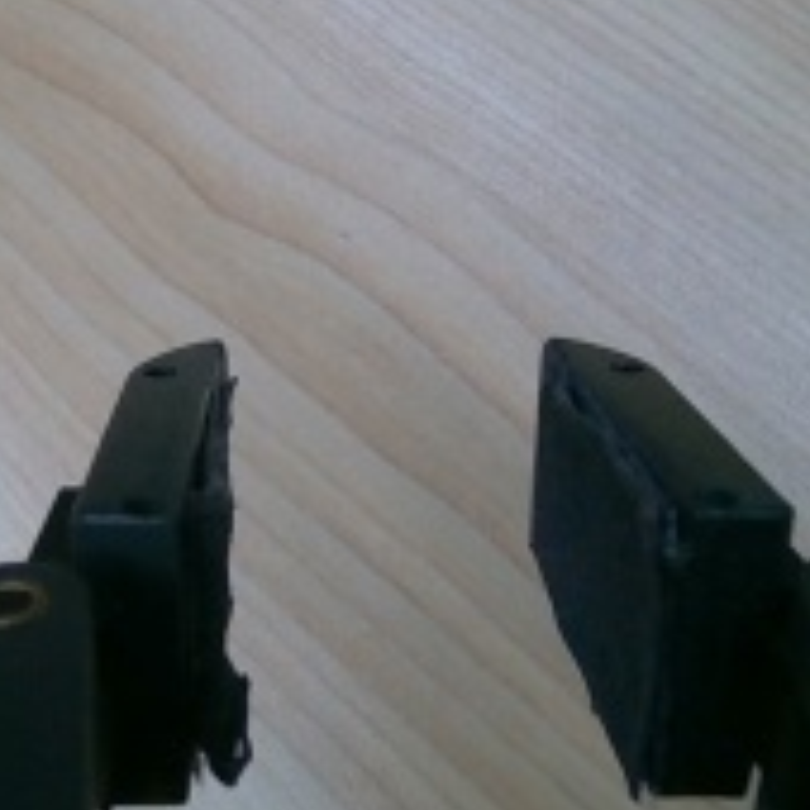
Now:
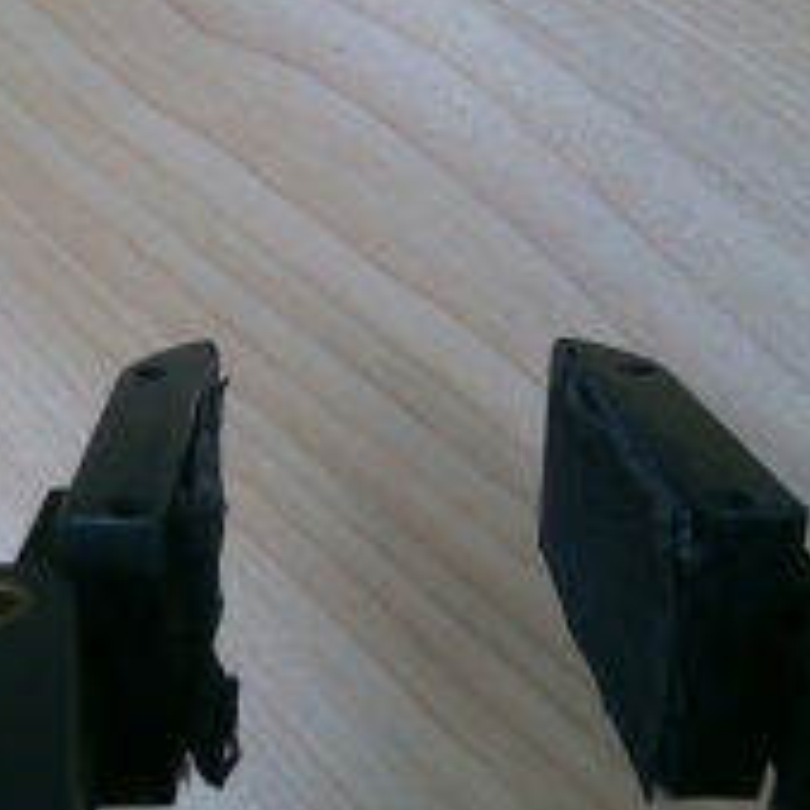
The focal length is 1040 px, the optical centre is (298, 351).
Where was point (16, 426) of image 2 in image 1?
hidden
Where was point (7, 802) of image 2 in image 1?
on the gripper
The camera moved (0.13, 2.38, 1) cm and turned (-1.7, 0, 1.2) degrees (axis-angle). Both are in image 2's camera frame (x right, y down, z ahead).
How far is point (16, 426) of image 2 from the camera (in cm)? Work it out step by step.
Same point in image 1: hidden, so can't triangulate
Depth ≈ 16.3 cm
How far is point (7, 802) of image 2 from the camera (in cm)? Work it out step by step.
Same point in image 1: it moves with the camera, so can't triangulate
Depth ≈ 5.3 cm
